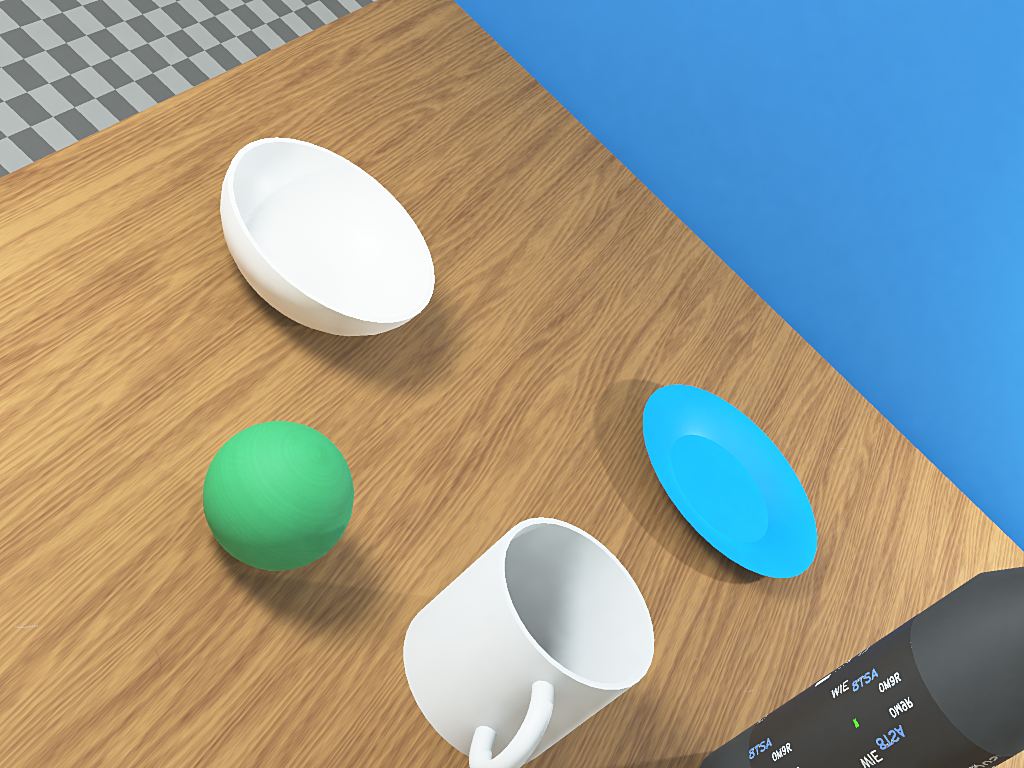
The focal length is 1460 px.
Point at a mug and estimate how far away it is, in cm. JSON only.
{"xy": [502, 665], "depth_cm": 64.0}
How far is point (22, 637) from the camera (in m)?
0.569
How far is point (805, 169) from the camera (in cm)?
112.7
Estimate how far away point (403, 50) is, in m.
1.044
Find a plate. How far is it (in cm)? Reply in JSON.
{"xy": [729, 481], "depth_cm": 95.1}
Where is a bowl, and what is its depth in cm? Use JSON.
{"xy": [323, 239], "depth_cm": 83.7}
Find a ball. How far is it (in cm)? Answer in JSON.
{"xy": [278, 495], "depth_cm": 62.0}
